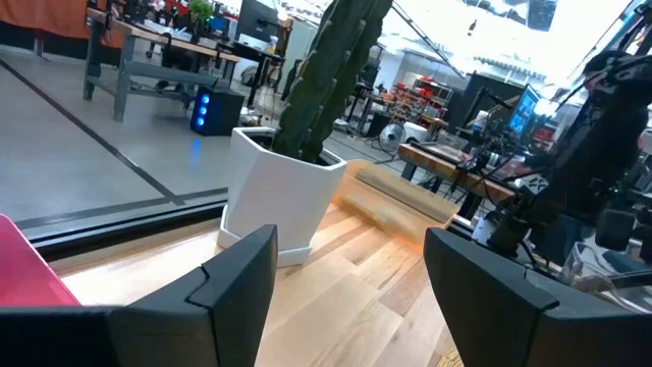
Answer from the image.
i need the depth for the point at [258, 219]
~0.380 metres

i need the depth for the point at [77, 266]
~0.299 metres

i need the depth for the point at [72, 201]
~1.725 metres

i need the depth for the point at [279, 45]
~4.366 metres

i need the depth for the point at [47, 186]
~1.771 metres

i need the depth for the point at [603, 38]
~4.126 metres

